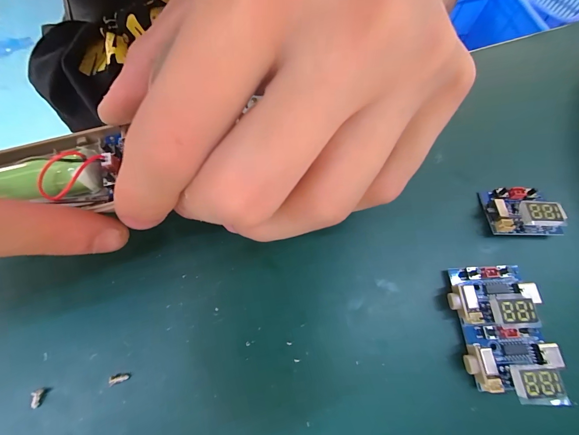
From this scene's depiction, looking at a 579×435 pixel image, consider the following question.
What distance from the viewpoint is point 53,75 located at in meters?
0.264

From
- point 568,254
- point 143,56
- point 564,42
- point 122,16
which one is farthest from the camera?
point 122,16

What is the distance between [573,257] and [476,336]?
0.076 m

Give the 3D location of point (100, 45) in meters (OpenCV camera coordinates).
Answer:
(-0.193, -0.174, 0.277)

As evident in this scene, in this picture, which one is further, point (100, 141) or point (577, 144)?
point (577, 144)

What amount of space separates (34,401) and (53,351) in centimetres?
1.6

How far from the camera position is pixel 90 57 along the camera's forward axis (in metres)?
0.274

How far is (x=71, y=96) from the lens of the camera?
0.863ft

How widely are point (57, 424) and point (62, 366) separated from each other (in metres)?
0.019

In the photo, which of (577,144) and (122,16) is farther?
(122,16)

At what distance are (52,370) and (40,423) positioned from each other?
1.7 cm

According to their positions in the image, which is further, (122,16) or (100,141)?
(122,16)

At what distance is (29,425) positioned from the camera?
97 millimetres

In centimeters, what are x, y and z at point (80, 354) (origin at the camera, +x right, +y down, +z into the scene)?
(-8.1, 5.4, 10.6)

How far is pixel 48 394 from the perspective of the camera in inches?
3.99

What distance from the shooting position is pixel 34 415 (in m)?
0.098

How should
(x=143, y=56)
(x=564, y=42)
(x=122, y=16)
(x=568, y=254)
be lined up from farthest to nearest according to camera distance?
(x=122, y=16) → (x=564, y=42) → (x=568, y=254) → (x=143, y=56)

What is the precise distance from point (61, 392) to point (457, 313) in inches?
6.04

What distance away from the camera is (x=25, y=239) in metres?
0.075

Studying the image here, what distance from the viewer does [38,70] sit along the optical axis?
0.270 m

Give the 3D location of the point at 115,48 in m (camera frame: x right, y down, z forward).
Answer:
(-0.163, -0.159, 0.256)

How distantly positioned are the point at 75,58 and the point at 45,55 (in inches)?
1.11

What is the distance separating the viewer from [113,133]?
103mm
